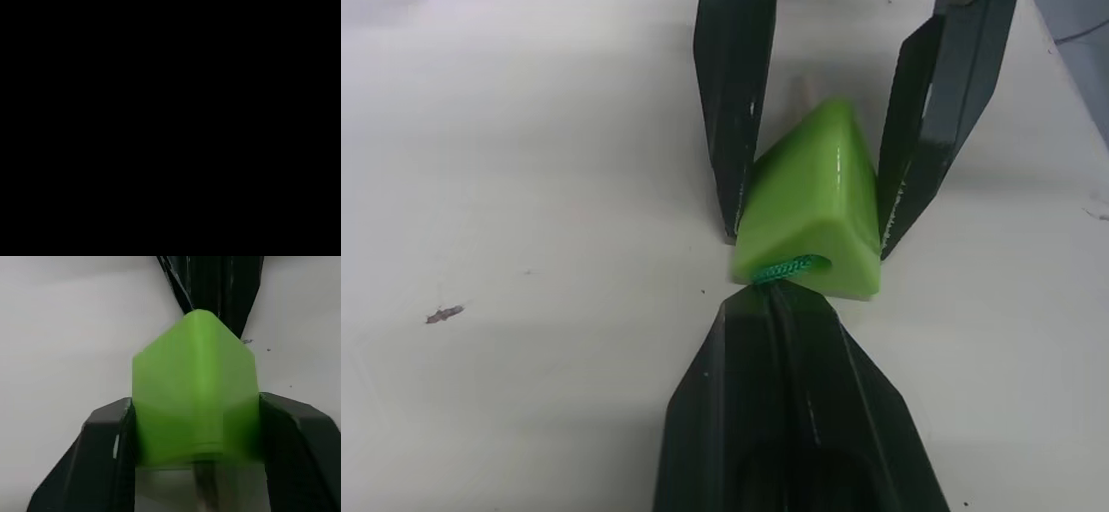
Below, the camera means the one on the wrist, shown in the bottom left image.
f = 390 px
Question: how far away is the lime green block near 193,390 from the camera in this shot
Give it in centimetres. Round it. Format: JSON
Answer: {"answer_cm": 8}

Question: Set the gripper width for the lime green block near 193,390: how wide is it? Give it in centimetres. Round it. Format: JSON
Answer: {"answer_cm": 3}

